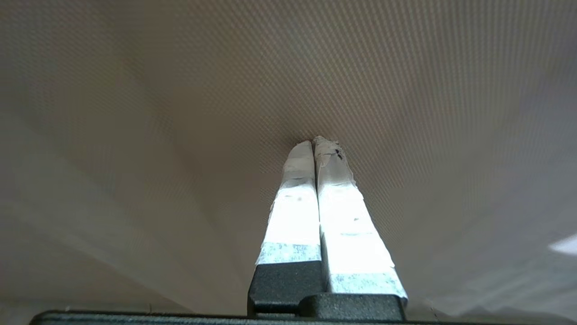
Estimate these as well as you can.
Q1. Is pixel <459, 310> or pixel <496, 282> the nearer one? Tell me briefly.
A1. Going with pixel <496, 282>.

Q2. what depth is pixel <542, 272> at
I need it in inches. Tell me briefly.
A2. It's about 16.3 inches away.

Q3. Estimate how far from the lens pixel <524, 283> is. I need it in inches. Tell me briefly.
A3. Around 17.8 inches.

